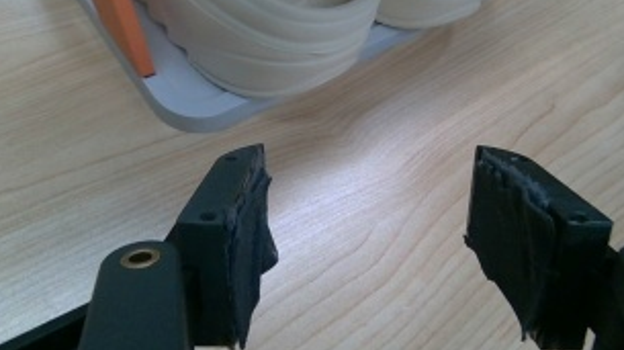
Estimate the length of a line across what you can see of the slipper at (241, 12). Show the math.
Real span: about 10.2 cm
Endpoints: (150, 12), (375, 12)
Apparent span = 375 - 150 = 225 px
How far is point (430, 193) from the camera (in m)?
0.22
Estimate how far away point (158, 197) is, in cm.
18.2
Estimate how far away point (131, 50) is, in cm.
18.3
